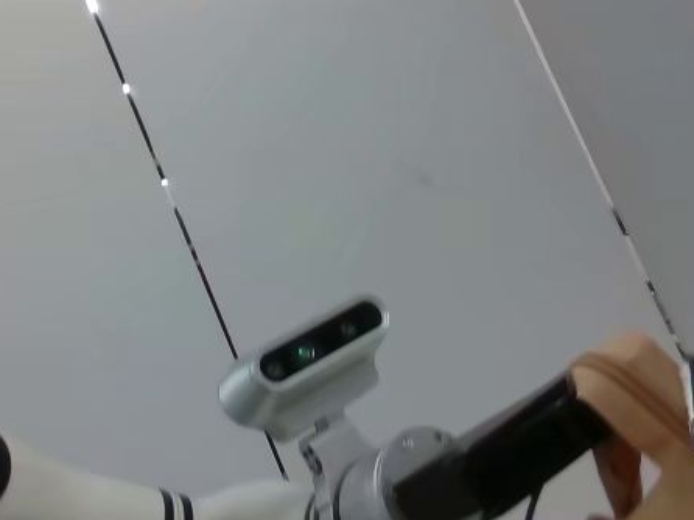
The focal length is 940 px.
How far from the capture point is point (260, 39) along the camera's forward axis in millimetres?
920

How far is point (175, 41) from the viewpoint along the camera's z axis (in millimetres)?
908

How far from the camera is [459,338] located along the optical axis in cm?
91.7

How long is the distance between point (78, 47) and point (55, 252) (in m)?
0.20

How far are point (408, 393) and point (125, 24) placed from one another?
0.45 meters

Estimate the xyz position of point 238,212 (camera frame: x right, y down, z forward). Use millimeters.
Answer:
(-104, -46, 899)

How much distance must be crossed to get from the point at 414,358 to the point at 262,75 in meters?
0.31

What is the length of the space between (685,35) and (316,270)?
379 millimetres

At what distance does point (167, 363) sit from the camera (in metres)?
0.87

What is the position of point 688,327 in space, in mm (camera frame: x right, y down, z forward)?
(323, 64, 922)

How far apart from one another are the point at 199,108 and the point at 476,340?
0.35m

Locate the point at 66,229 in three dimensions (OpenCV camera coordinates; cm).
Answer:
(-26.3, -2.8, 87.3)

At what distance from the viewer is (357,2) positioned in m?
0.94

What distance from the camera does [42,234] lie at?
2.851 ft

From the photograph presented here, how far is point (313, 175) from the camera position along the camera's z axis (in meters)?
0.91

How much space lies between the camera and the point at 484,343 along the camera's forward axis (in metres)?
0.92

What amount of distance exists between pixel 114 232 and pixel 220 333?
0.453 feet

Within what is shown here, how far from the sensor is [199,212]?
2.930 ft
